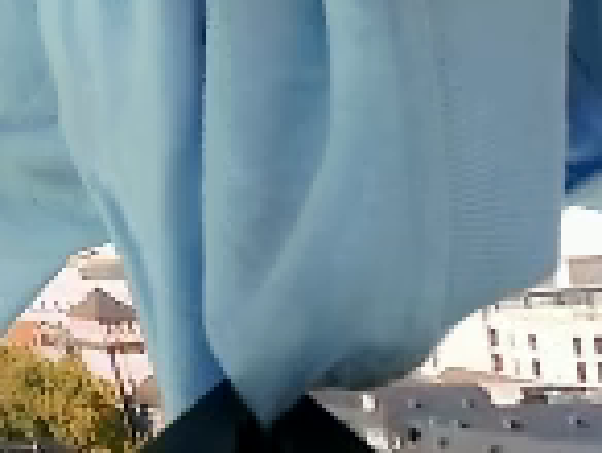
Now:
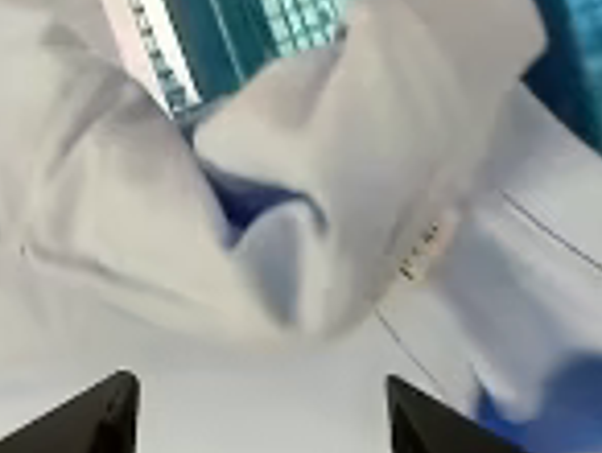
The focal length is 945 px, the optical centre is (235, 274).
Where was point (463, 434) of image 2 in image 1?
on the gripper
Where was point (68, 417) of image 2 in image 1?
on the gripper
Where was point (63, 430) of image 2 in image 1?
on the gripper
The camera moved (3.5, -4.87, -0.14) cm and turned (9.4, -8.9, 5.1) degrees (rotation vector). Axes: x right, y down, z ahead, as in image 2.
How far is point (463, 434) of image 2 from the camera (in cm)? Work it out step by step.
In image 1: it moves with the camera, so can't triangulate
Depth by eye ~ 13.6 cm
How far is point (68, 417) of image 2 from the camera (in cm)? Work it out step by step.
In image 1: it moves with the camera, so can't triangulate
Depth by eye ~ 14.1 cm
